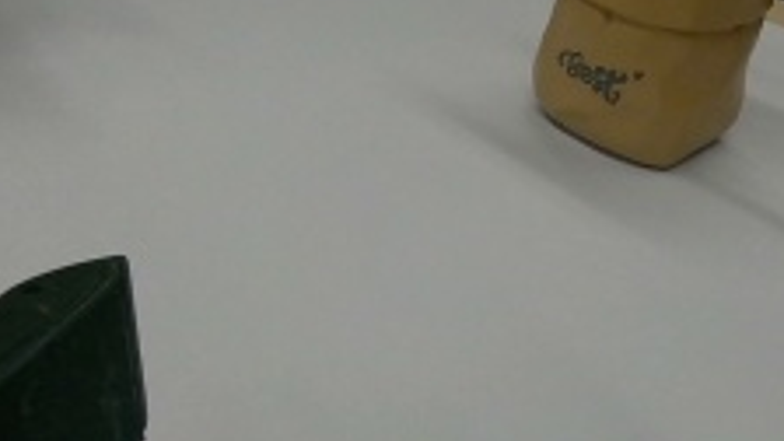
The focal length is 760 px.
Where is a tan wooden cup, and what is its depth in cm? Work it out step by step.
Pixel: (652, 26)
Edge pixels: (555, 6), (742, 64)
Size in pixels = √((742 - 555)² + (64 - 6)²) = 196 px
True size ≈ 7.4 cm
Depth = focal length · true size / size in pixels = 760 · 7.4 / 196 = 28.7 cm
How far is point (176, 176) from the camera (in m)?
0.282
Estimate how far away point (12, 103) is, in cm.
32.0
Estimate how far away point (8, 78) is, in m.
0.337
